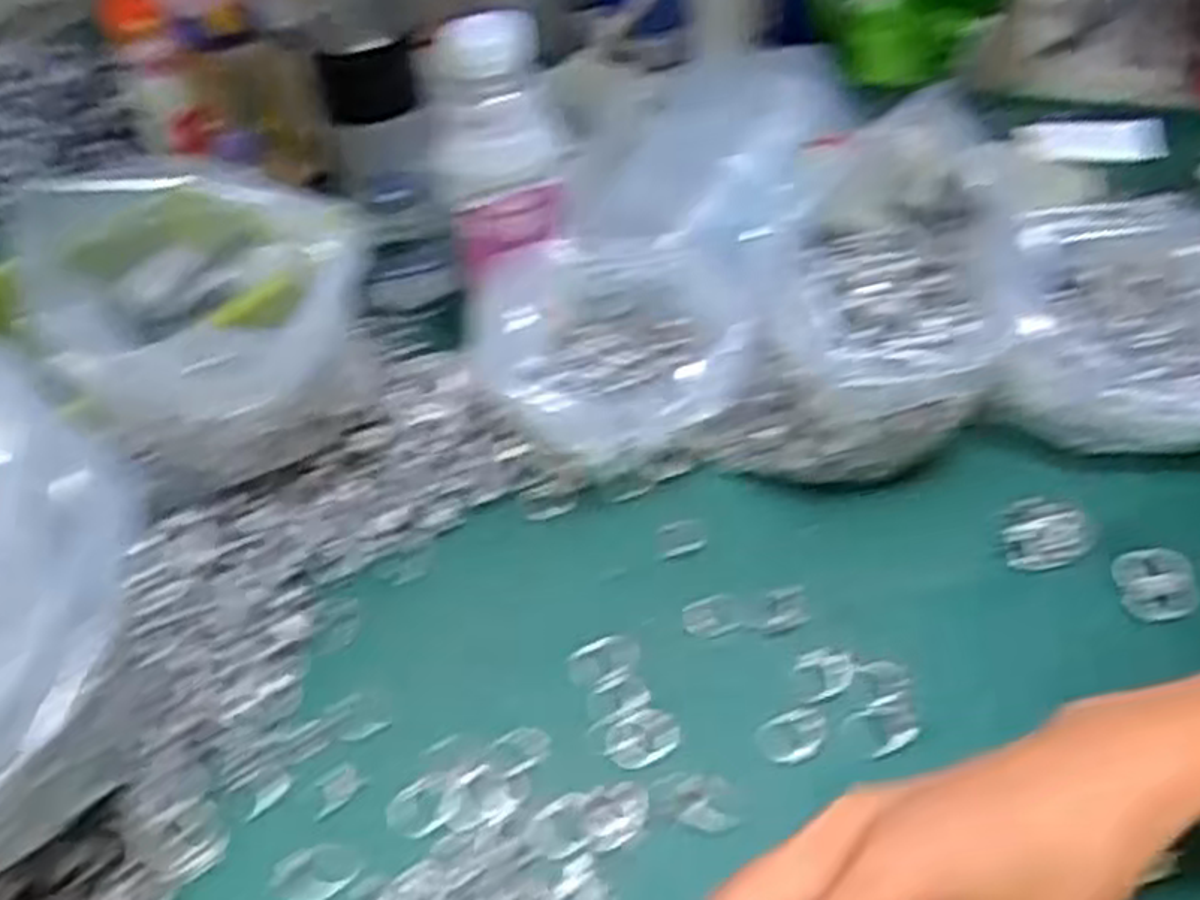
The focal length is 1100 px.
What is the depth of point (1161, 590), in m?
0.479
